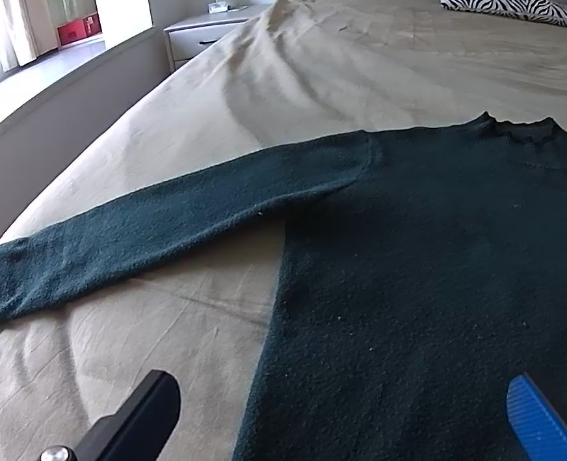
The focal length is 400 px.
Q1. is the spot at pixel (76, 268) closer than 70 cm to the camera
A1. yes

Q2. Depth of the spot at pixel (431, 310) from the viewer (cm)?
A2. 23.6 cm

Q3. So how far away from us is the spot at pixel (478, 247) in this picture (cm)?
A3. 27.1 cm

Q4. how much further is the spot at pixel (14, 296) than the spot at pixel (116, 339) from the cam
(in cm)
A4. 4.8 cm

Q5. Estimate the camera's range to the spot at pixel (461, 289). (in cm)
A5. 24.5 cm

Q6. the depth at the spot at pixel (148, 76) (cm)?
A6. 175.3 cm

